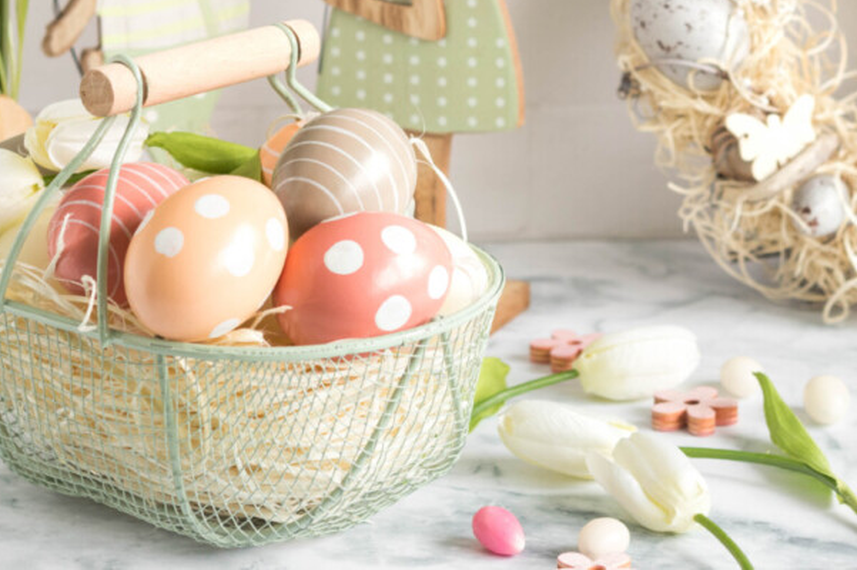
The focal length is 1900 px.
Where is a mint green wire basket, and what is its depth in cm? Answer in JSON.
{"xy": [217, 406], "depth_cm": 60.4}
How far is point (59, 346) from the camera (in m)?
0.62
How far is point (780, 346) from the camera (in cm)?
81.0
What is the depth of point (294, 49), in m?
0.65
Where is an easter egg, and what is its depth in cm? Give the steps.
Pixel: (362, 278)
Endpoints: (274, 302), (448, 254)
Size in pixels = sqrt((448 - 274)**2 + (302 - 254)**2) = 180 px
Actual size ~ 5.7 cm
Distance from the camera = focal length * actual size / size in pixels = 1900 * 5.7 / 180 = 60.2 cm
